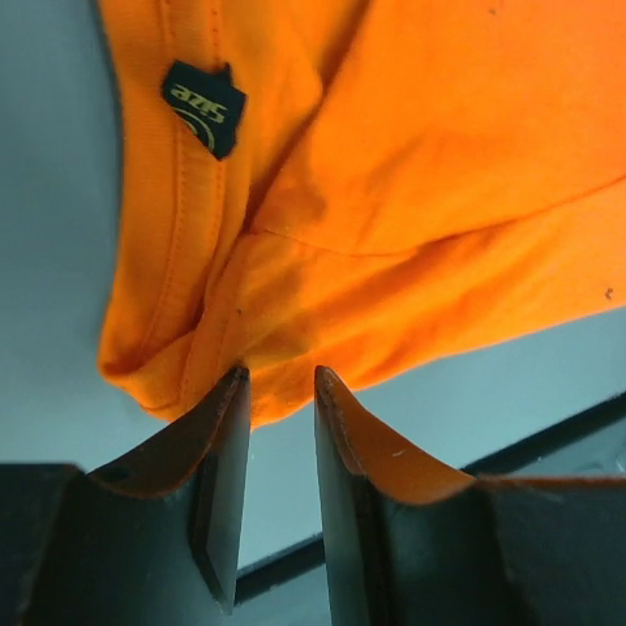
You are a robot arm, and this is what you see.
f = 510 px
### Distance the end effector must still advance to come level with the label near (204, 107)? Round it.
Looks like 1cm.

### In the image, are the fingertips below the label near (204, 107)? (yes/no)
Yes.

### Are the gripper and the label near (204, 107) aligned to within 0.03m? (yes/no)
no

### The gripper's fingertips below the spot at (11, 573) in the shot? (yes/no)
No.

